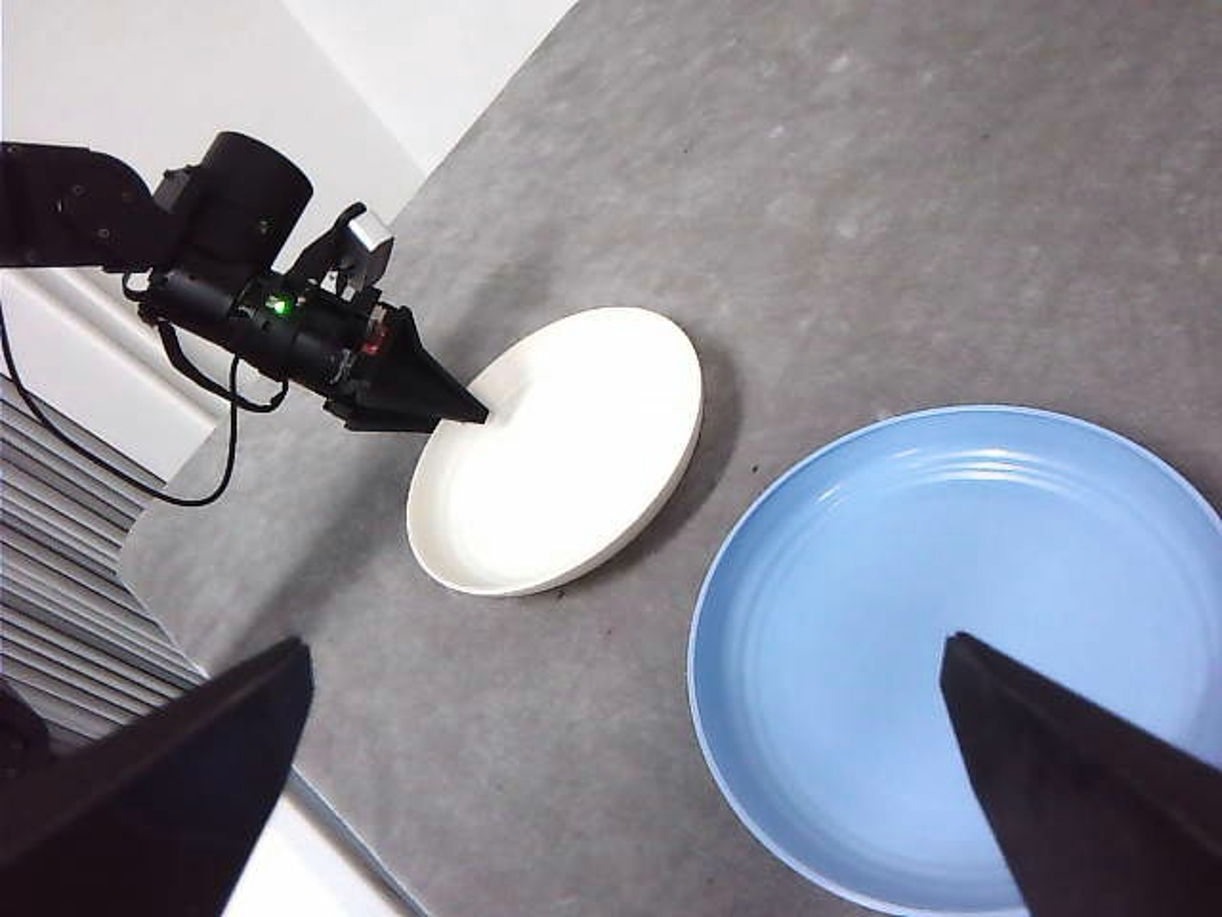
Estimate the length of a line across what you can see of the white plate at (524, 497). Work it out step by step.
Actual size ≈ 19.3 cm
Opposite edges: (434, 578), (680, 332)
Size in the image = √((680 - 434)² + (578 - 332)²) = 348 px
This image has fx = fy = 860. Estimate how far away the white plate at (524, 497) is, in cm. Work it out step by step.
Depth = focal length × actual size / size in the image = 860 × 19.3 / 348 = 47.7 cm
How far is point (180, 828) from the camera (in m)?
0.093
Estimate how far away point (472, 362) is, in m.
0.628
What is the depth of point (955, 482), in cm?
36.6
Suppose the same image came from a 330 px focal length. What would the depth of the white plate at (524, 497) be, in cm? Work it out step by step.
Depth = focal length × actual size / size in the image = 330 × 19.3 / 348 = 18.3 cm
